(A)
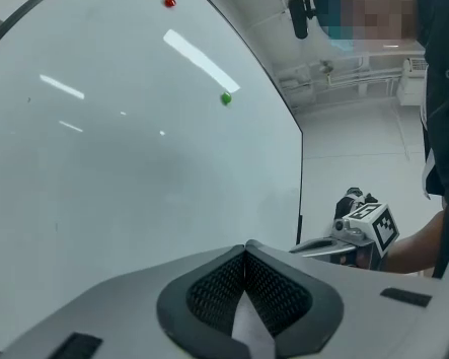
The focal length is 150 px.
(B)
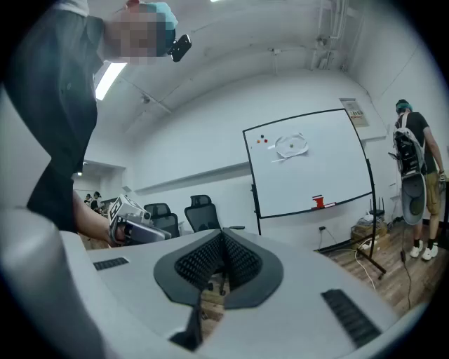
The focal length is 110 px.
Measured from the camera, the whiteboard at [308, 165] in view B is 79.7 cm away.
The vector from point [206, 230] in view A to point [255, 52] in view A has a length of 184.5 cm.
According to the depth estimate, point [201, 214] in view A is 31.6 cm from the camera.
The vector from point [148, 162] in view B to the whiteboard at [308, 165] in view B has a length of 276.2 cm.
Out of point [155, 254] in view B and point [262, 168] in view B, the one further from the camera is point [262, 168] in view B.
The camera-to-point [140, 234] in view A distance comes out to 22.5 cm.
